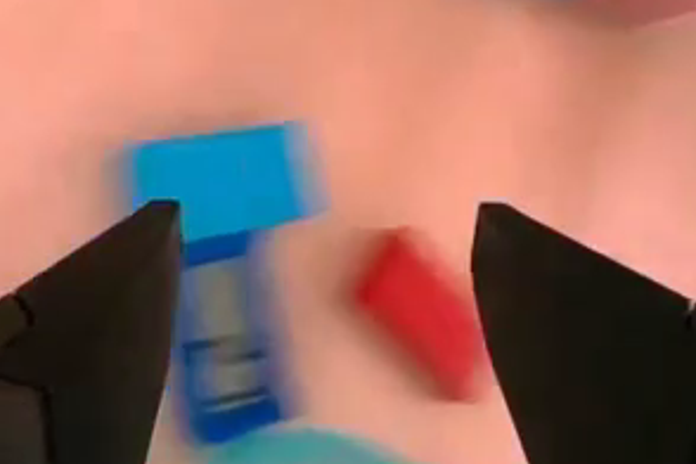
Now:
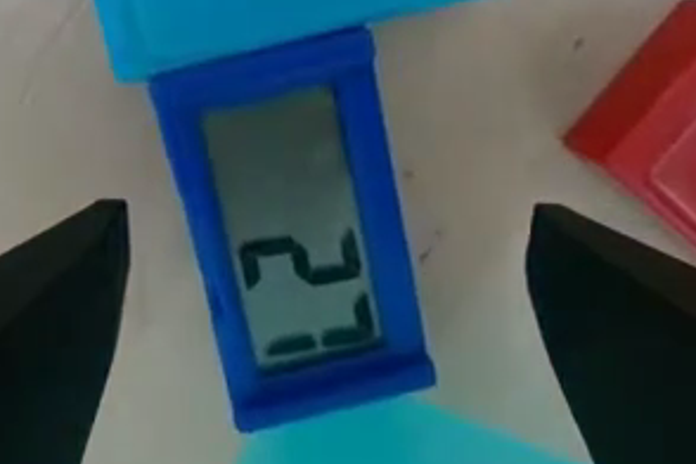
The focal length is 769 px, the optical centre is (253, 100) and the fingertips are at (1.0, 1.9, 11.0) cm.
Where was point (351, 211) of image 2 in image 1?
[243, 325]
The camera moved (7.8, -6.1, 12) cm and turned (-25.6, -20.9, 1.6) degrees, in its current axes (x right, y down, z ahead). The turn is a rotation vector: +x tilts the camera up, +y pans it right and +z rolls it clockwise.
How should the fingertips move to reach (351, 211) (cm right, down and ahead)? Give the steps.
In image 1: (243, 325)
Lens distortion: small
With the camera's turn undone = (243, 325) rotated by (25.6, 20.9, -1.6) degrees = (538, -31)
Disparity in y = -31 - 211 = -242 px
Pixels from centre = -31 - 100 = -131 px
Depth = (focal length * move down - pixels from centre * move ahead) / disparity = (769 * (-6.1) - (-131) * 12) / (-242) = (-4690.9 - (-1572)) / (-242) = -3118.9 / (-242) = 12.9 cm
Right of the camera = (x - centre x) * depth / focal length = (351 - 253) * 12.9 / 769 = 1.6 cm
Down from the camera = (y - centre y) * depth / focal length = (211 - 100) * 12.9 / 769 = 1.9 cm
Offset = (right, down, depth) - fingertips = (1.6, 1.9, 12.9) - (1.0, 1.9, 11.0) = (0.6, 0.0, 1.9) cm
If I closed now, would that point be between the fingertips? no
